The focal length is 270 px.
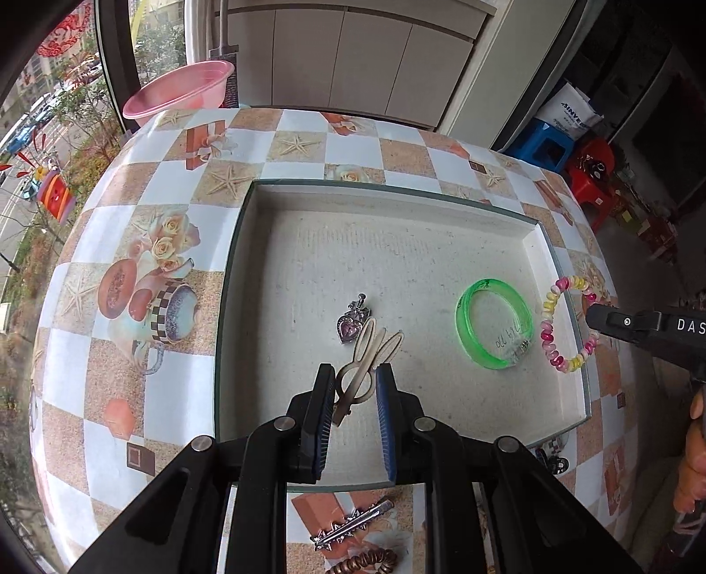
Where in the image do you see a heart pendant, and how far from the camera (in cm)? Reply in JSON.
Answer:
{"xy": [351, 325], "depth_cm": 18.6}

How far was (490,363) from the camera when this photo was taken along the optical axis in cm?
18.2

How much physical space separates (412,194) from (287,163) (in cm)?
13.4

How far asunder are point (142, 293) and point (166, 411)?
92 millimetres

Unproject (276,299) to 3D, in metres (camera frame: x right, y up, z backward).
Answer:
(-0.057, 0.002, -0.189)

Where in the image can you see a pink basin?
(181, 91)

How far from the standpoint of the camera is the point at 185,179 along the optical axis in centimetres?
21.3

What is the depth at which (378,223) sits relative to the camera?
232 millimetres

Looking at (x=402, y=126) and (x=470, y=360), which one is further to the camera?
(x=402, y=126)

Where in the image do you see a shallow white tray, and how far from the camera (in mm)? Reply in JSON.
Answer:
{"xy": [397, 199], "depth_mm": 220}

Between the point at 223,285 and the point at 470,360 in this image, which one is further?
the point at 470,360

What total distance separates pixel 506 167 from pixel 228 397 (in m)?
0.442

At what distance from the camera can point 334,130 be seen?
288 millimetres

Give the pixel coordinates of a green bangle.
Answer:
[494, 329]

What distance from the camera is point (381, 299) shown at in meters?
0.202

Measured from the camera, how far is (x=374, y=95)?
3.424 ft

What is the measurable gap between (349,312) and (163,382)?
0.473 ft

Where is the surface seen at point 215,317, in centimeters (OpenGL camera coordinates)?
(-10.1, -1.1, -17.8)

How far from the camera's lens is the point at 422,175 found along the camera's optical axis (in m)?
0.277

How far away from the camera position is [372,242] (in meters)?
0.222

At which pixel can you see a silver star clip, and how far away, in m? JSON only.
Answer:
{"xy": [353, 526], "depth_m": 0.132}

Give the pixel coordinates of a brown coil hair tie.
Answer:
(366,563)

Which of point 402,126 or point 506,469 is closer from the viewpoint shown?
point 506,469
